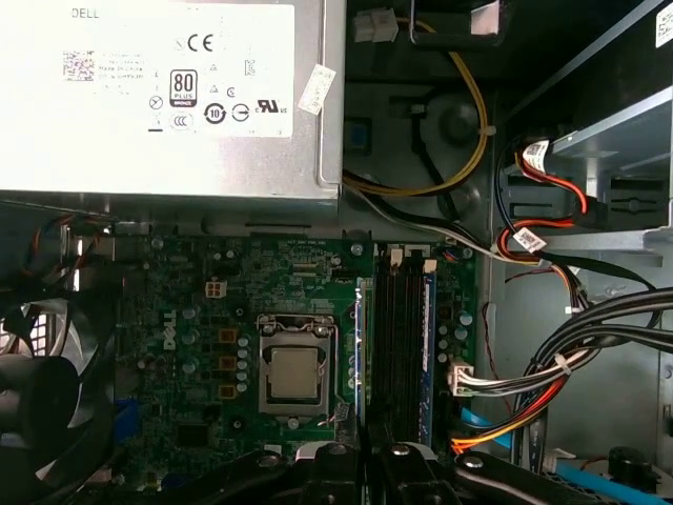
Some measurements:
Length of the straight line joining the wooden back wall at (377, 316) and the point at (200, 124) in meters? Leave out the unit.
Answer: not visible
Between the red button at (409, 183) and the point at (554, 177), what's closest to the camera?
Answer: not in view
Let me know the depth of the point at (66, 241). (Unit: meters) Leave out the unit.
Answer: 0.221
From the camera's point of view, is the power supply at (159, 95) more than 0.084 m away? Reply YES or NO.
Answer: YES
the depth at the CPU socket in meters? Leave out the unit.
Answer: 0.269
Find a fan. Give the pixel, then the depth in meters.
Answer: (42, 389), 0.171 m
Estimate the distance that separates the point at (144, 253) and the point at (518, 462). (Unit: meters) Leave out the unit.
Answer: 0.259
